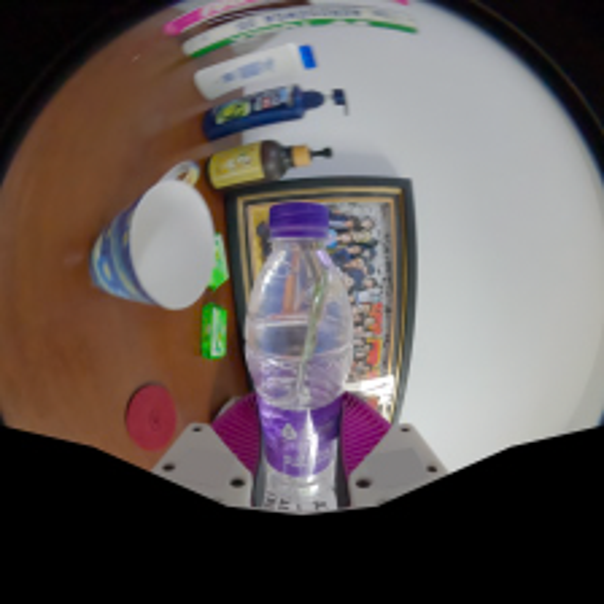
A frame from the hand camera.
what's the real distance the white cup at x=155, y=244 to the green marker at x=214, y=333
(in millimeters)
234 mm
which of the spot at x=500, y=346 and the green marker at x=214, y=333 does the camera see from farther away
the spot at x=500, y=346
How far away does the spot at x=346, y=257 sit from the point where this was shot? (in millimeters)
420 mm
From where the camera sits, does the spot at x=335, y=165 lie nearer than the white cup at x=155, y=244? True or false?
false
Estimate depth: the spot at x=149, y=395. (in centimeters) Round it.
22 cm
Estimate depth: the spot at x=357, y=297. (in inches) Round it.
17 in
